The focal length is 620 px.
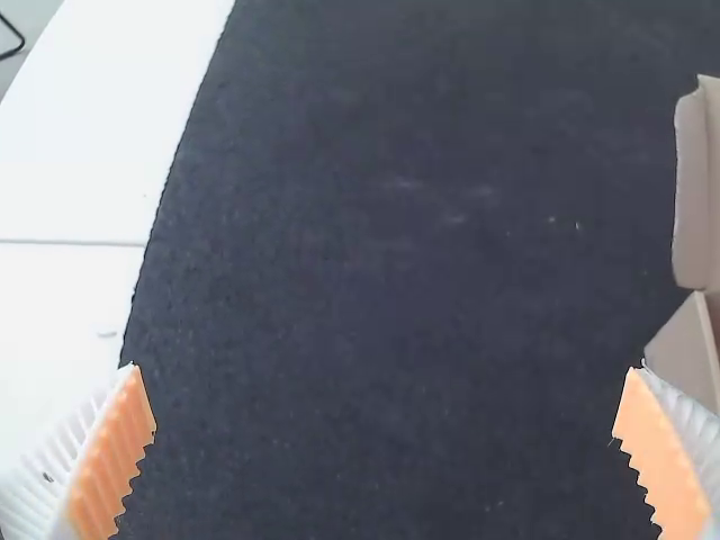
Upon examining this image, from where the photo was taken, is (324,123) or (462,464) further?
(324,123)

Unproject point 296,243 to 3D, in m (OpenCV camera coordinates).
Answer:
(-0.062, -0.026, 0.419)

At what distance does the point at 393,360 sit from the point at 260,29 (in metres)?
0.346

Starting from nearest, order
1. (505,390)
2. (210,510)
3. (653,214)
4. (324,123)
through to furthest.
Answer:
(210,510) → (505,390) → (653,214) → (324,123)

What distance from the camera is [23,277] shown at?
415 millimetres

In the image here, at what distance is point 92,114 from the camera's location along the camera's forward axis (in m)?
0.496

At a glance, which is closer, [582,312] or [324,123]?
[582,312]

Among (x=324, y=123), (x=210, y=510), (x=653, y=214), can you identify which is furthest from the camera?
(x=324, y=123)

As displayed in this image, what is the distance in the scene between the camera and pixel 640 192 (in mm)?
446

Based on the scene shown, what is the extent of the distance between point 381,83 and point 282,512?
34.2 centimetres

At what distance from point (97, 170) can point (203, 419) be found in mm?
245

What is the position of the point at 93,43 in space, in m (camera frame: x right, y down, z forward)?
(-0.316, -0.256, 0.549)

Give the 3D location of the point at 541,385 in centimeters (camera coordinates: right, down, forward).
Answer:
(9.6, 6.5, 37.3)

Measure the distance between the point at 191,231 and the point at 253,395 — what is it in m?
0.132

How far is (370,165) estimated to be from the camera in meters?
0.451

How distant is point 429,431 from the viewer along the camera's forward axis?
359mm

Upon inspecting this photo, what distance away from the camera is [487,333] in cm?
39.0

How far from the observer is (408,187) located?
1.451 feet

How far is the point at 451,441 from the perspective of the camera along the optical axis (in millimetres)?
356

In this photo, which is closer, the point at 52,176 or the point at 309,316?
the point at 309,316

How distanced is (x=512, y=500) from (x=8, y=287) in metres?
0.404

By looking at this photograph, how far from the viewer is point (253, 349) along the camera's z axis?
38.2cm

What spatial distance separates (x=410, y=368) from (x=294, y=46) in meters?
0.315
